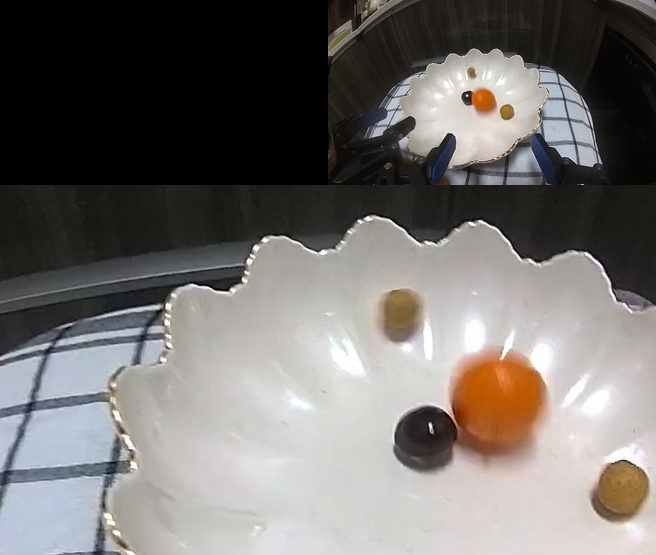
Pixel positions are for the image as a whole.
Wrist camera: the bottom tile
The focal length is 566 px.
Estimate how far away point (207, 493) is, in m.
0.234
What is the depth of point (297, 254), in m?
0.289
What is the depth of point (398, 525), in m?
0.241
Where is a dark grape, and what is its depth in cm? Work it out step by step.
Position in the image: (426, 439)
Endpoints: (424, 406), (424, 471)
Size in the image = 471 - 406 = 65 px
Real size ≈ 3.0 cm
Distance from the camera = focal length * real size / size in the image = 566 * 3.0 / 65 = 26.1 cm
